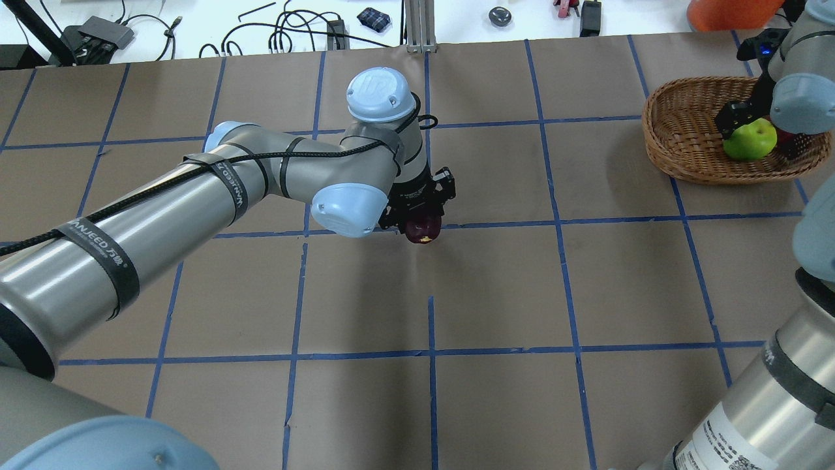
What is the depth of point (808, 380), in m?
0.341
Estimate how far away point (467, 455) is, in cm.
71.4
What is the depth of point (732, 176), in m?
0.826
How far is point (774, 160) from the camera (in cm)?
88.6
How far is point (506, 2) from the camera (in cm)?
122.6
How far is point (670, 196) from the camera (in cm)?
88.4
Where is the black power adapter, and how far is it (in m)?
(590, 23), 1.152 m
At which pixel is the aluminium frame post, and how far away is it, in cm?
(419, 14), 97.2 cm
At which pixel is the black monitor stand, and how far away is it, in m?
(32, 21), 1.137 m
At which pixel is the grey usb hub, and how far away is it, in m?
(118, 36), 1.229 m
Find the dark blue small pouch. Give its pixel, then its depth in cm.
(374, 19), 120.8 cm
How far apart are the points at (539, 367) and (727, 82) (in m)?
0.684
